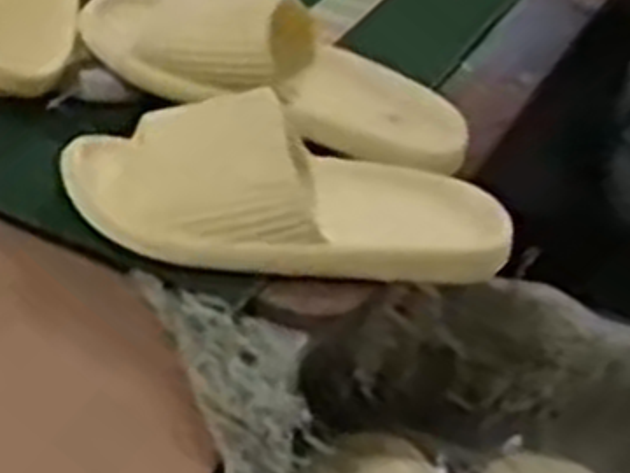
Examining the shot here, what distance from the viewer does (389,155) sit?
92.6 centimetres

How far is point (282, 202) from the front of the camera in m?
0.806

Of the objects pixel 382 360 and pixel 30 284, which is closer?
pixel 30 284

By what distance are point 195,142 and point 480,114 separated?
1.175 ft

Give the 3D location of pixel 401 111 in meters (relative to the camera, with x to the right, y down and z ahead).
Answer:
(0.058, -0.085, 0.944)

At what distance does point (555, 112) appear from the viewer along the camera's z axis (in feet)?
4.461

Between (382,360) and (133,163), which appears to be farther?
(382,360)

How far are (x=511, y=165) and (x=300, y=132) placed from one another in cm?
56.2

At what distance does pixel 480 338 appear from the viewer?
930mm

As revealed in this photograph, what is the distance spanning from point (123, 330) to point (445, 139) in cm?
28.8

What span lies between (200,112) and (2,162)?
0.462ft

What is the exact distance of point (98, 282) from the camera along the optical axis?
0.787m

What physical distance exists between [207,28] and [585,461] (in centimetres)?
39.7

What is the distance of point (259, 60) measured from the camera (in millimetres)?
909

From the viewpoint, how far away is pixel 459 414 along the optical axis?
94.7 centimetres

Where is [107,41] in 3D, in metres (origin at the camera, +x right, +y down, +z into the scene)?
(-0.140, -0.133, 0.918)

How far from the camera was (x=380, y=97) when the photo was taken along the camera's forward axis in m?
0.947

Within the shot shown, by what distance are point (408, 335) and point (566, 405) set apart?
13.0cm

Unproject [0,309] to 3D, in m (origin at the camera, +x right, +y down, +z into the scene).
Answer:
(-0.179, 0.042, 0.771)

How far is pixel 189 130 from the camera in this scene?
80.8 centimetres
